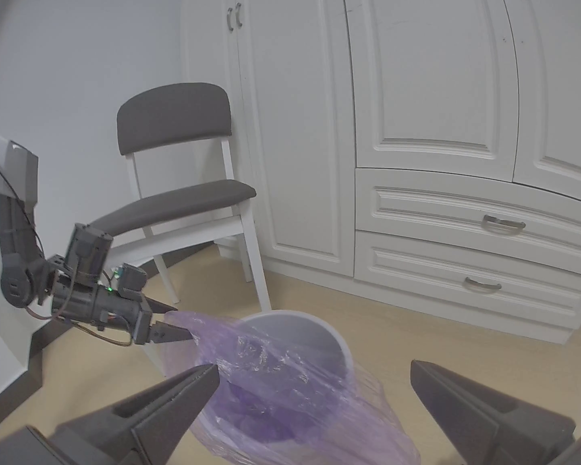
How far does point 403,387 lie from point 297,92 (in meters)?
0.844

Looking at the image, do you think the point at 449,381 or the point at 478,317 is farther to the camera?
the point at 478,317

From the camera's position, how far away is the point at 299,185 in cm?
68.8

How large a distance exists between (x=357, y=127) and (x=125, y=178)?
967mm

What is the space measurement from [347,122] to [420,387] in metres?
0.593

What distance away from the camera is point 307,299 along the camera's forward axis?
2.421 ft

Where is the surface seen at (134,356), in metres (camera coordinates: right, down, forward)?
(-0.535, 0.390, 0.532)

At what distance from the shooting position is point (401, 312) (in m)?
0.597

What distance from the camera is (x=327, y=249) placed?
0.710 metres

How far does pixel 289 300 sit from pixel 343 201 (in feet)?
1.323

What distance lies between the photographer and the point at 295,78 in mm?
561

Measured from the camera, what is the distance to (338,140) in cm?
55.8

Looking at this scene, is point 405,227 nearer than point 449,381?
No

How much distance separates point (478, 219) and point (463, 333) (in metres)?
0.351

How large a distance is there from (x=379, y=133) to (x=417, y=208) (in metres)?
0.216

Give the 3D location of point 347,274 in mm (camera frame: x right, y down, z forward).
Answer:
(197, 142, 695)

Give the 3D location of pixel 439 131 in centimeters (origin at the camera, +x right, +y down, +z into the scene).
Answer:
(33.8, -24.7, 39.9)

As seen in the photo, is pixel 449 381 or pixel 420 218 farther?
pixel 420 218

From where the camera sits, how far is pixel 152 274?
1.054 metres

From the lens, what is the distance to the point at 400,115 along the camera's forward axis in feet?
1.446

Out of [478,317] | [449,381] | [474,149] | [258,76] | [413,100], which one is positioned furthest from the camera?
[258,76]

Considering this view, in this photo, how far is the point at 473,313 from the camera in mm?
461

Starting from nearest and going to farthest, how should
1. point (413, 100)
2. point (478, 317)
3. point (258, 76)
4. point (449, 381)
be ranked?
point (449, 381) → point (413, 100) → point (478, 317) → point (258, 76)
